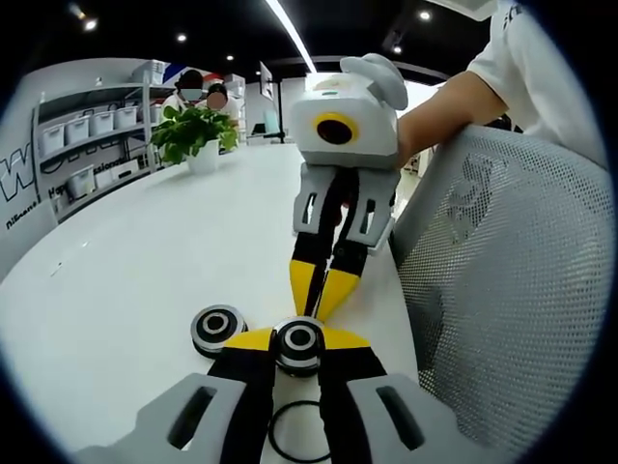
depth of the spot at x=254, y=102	460.7 cm.
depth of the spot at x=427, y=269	18.8 cm.
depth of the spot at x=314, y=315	14.4 cm.
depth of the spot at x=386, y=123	10.6 cm.
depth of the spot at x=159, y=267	20.5 cm.
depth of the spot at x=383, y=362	11.6 cm.
